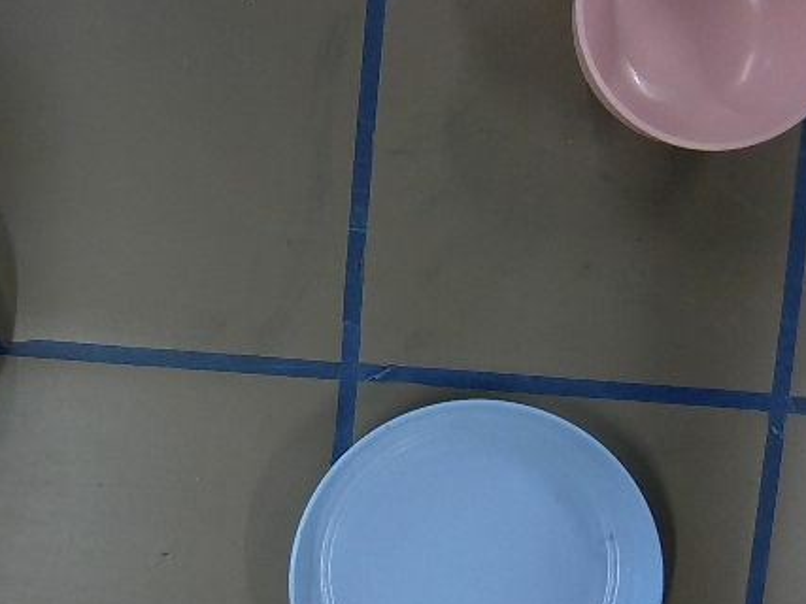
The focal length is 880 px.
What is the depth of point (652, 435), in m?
0.492
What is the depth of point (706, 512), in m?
0.495
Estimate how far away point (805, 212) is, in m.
0.481
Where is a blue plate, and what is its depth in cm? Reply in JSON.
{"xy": [474, 580], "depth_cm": 49.4}
